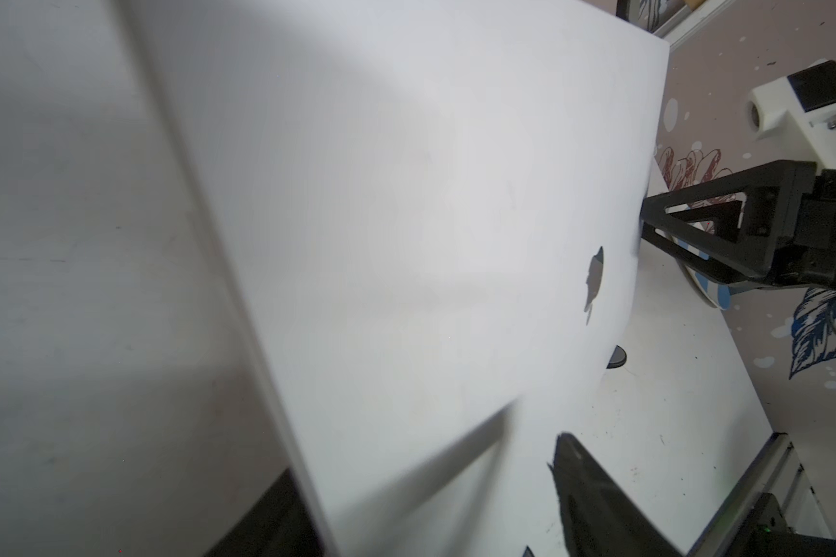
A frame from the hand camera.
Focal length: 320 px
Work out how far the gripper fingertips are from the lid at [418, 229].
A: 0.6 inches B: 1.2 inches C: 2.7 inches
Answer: C
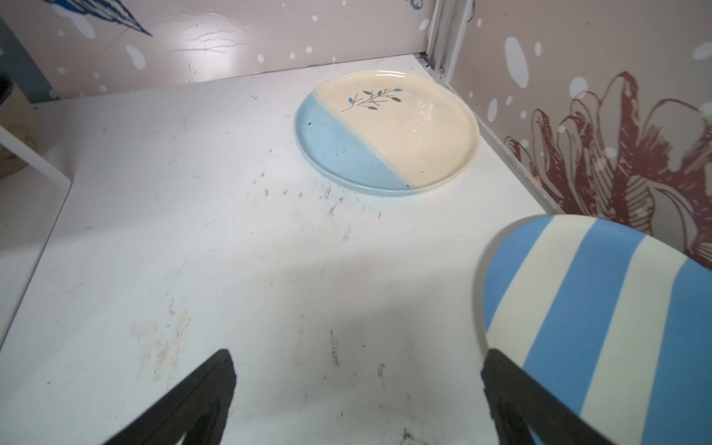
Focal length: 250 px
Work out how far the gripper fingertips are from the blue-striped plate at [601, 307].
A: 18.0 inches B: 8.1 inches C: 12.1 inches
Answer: B
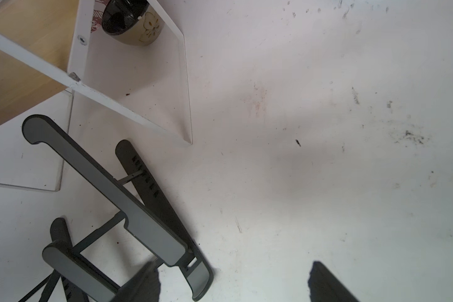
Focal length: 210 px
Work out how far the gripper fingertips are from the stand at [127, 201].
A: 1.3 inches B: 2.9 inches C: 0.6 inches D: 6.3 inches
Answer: D
